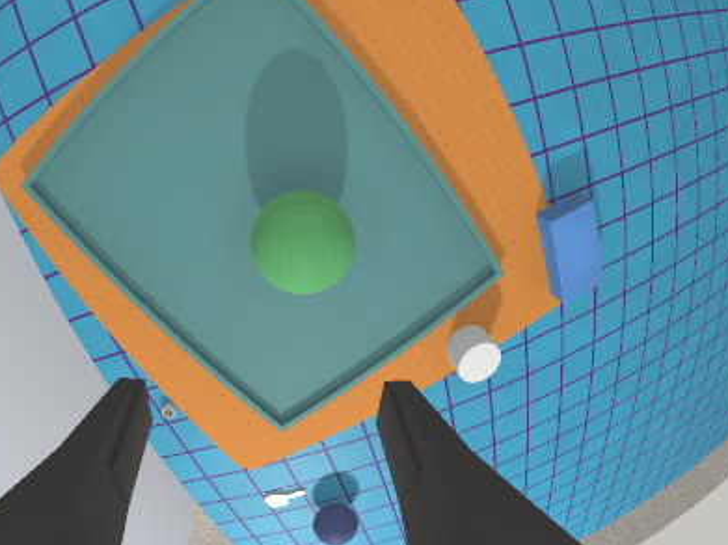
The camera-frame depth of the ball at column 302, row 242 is 9.4in.
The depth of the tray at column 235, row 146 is 10.6in.
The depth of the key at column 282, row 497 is 16.3in.
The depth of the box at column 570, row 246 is 13.0in.
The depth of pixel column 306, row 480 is 16.3in.
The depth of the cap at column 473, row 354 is 13.6in.
